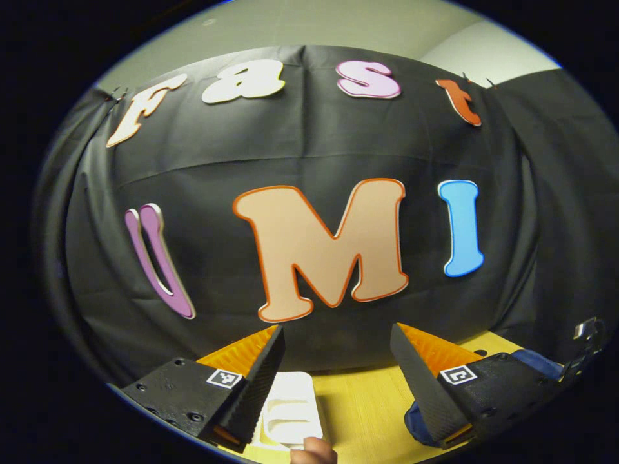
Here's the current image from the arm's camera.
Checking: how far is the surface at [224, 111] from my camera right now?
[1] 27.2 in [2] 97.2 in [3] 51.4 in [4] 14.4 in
[4]
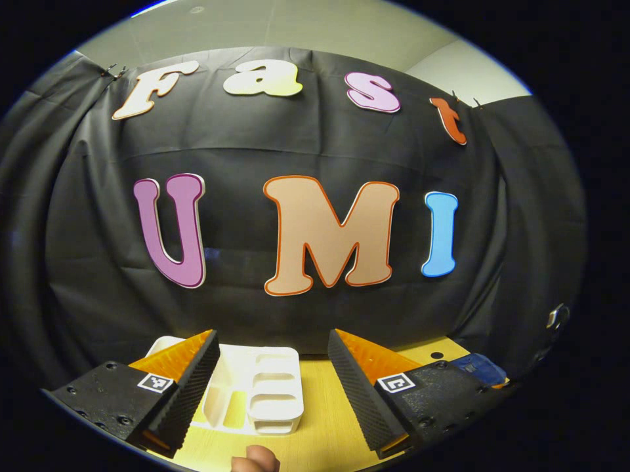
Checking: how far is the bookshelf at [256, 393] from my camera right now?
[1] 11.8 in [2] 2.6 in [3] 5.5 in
[1]
